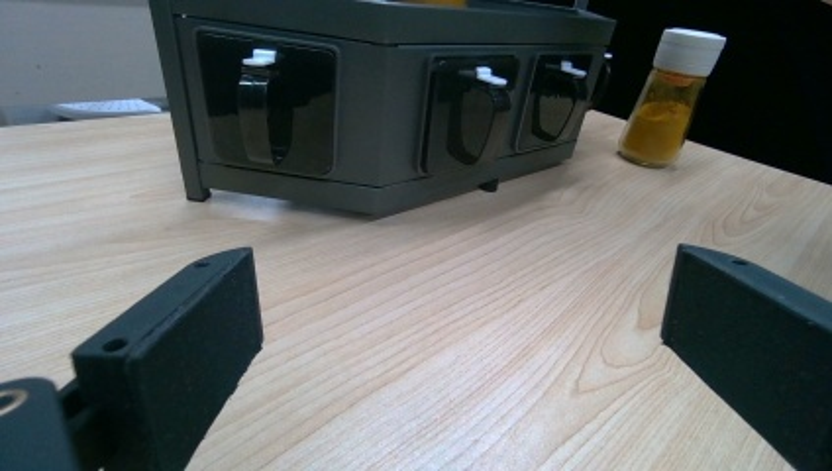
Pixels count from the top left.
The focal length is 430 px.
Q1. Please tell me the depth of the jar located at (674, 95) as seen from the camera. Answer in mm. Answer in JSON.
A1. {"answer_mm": 482}

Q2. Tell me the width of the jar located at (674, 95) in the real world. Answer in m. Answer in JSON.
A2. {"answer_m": 0.06}

